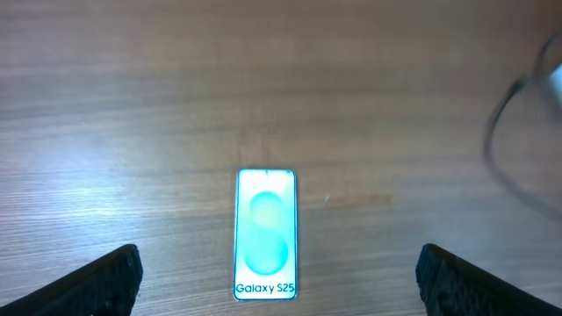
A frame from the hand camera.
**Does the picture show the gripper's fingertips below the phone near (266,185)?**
yes

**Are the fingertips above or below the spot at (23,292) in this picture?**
above

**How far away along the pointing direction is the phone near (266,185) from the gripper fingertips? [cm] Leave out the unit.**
22.2

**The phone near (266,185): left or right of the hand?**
left

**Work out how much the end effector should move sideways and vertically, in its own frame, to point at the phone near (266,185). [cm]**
1.8 left, then 10.7 down

